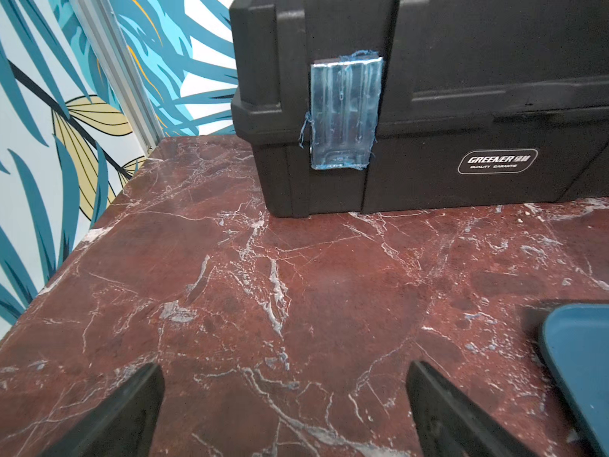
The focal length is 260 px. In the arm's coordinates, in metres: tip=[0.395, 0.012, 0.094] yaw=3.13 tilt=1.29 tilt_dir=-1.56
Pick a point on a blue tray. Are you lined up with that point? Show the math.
Blue tray: pixel (580, 324)
Where the gripper would land, going straight down: (291, 426)
Offset right in the image ≈ 0.195 m
Offset up in the image ≈ 0.048 m
Image right, in the arm's axes = (cos(yaw), sin(yaw)) = (cos(3.13), sin(3.13)) = (-1.000, 0.012)
Image up, in the arm's axes = (-sin(yaw), cos(yaw)) = (-0.012, -1.000)
Move = offset right * image right + offset up * image up = 0.195 * (-1.000, 0.012) + 0.048 * (-0.012, -1.000) = (-0.196, -0.046) m
Target = tip + move = (0.395, 0.012) + (-0.196, -0.046) = (0.199, -0.034) m
Distance to move = sqrt((-0.196)^2 + (-0.046)^2) = 0.201 m
Lined up (within 0.02 m)? 0.201 >= 0.02, so no
